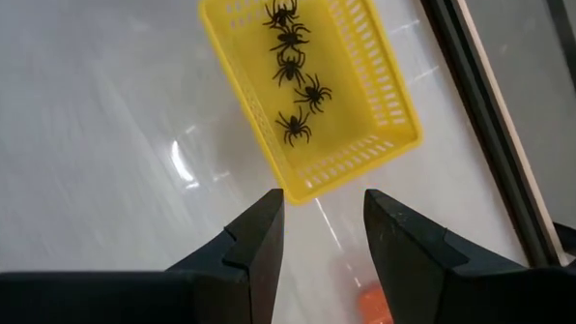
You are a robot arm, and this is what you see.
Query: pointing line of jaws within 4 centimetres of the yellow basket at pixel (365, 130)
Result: no
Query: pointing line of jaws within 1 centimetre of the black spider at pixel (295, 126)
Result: no
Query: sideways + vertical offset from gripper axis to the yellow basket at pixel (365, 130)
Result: Go 1.8 inches to the right and 0.9 inches down.
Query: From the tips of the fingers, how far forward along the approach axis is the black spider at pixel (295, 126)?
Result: That'd be 6.5 inches.
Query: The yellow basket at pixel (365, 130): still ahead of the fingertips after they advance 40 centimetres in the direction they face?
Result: no
